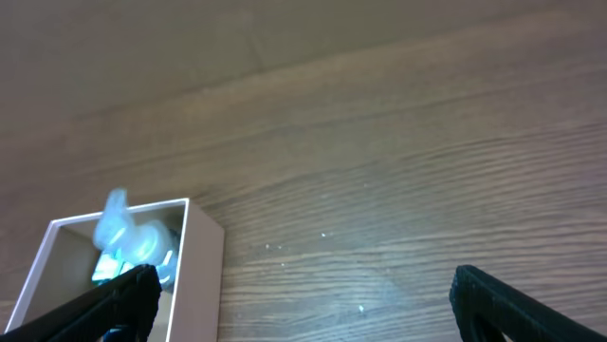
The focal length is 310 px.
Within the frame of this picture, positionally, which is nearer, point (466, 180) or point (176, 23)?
point (466, 180)

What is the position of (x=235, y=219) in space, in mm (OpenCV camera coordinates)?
(-93, 72, 441)

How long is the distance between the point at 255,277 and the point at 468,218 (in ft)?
0.892

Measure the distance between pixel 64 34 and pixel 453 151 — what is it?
0.640 m

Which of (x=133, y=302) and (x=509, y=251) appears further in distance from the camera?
(x=509, y=251)

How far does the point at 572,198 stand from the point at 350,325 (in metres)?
0.297

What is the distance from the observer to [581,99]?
1.379 ft

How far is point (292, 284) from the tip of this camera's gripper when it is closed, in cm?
30.0

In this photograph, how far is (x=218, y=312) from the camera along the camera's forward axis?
0.377 metres

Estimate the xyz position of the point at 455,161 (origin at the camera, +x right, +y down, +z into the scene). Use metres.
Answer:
(0.209, -0.012, 0.413)

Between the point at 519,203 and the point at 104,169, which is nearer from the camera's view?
the point at 519,203

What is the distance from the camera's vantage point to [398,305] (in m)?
0.338

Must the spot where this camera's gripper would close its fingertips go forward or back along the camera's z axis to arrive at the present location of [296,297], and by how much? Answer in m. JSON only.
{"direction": "forward", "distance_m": 0.271}

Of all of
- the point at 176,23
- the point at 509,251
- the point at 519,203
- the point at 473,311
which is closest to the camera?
the point at 473,311

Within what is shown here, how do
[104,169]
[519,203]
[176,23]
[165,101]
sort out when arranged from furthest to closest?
[165,101] > [104,169] > [176,23] > [519,203]

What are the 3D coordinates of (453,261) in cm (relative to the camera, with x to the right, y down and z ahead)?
(17.4, 10.5, 34.8)

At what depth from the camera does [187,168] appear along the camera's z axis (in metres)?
0.514

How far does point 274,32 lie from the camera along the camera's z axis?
53.3 centimetres

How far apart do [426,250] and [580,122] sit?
0.904 ft

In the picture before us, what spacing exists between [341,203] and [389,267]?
0.333ft

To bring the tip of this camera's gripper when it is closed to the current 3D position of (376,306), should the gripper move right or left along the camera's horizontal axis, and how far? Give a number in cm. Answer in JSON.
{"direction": "right", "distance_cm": 8.4}

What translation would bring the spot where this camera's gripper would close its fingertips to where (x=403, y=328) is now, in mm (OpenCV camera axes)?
(110, 134, 230)

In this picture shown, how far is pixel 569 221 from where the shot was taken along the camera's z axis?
0.343m

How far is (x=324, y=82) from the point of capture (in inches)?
21.69

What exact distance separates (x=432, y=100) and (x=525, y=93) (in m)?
0.129

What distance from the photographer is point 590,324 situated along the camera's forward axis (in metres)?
0.293

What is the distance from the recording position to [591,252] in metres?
0.323
